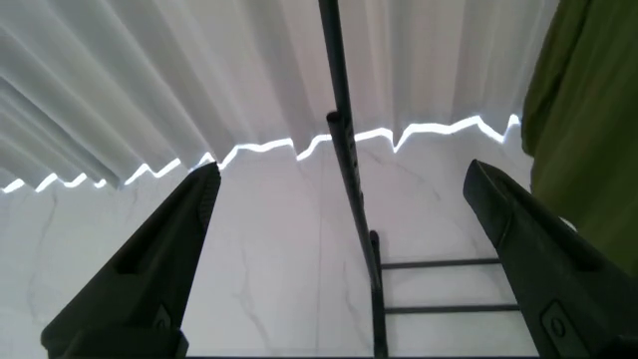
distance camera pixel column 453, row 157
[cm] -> 122.9 centimeters
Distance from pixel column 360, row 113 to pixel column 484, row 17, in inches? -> 20.5 inches
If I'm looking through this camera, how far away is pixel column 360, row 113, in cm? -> 129.6 centimeters
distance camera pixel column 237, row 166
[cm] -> 141.9 centimeters
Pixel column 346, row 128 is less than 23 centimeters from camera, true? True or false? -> false
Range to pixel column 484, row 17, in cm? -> 97.1 centimeters
